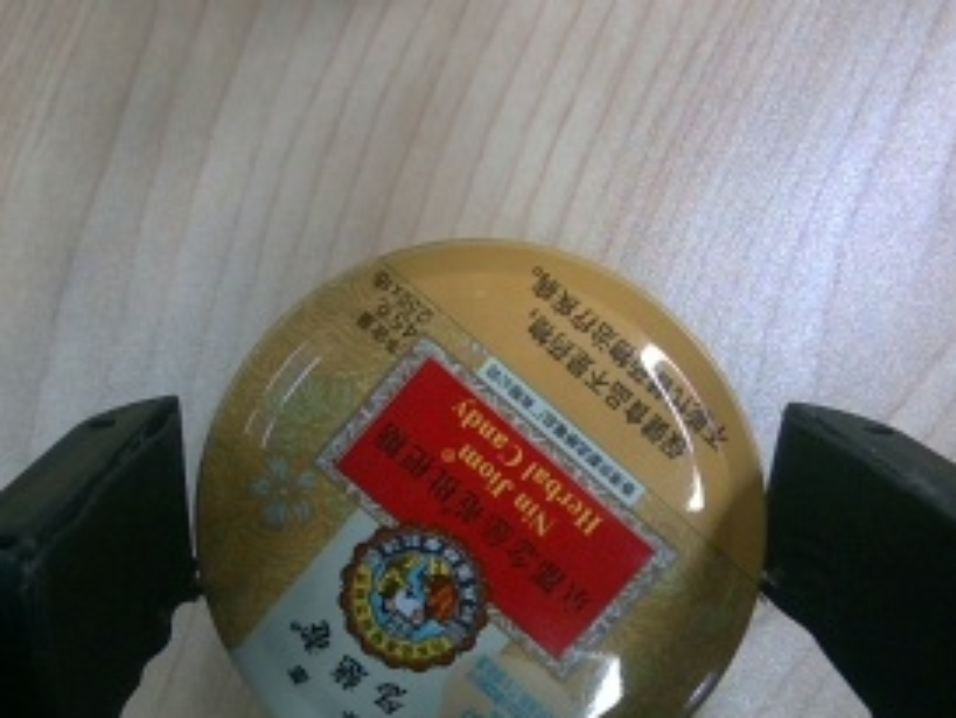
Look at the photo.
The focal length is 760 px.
Is the red label located at column 439, row 460 more than 0.03 metres wide, edge to edge? Return a boolean.
False
Check the length of the red label located at column 439, row 460. [metres]
0.032 metres
how far away is the red label located at column 439, row 460 from the camera in this shot
[metres]
0.082 metres
